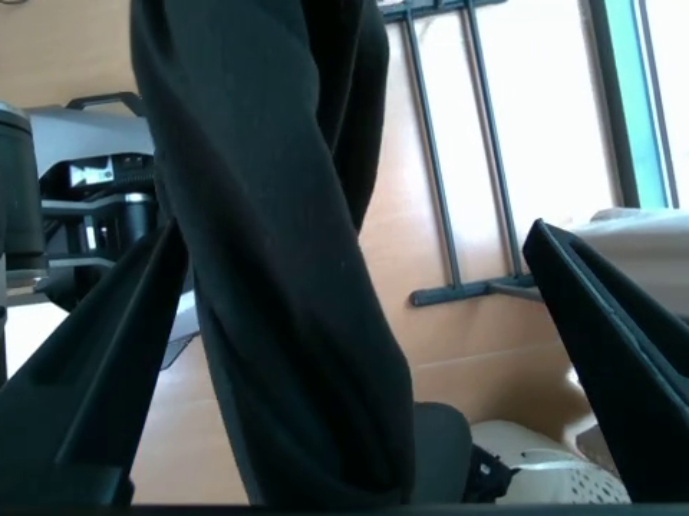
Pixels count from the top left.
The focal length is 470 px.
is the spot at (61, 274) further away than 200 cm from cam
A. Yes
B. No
B. No
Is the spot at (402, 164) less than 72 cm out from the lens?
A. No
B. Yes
A. No
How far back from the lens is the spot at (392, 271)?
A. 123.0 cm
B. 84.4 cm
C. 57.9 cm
A. 123.0 cm
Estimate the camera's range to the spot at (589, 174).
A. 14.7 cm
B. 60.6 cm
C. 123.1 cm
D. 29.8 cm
C. 123.1 cm
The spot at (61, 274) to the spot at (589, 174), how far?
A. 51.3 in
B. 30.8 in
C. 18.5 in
A. 51.3 in
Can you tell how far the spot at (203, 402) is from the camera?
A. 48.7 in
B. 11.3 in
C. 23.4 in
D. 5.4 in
A. 48.7 in
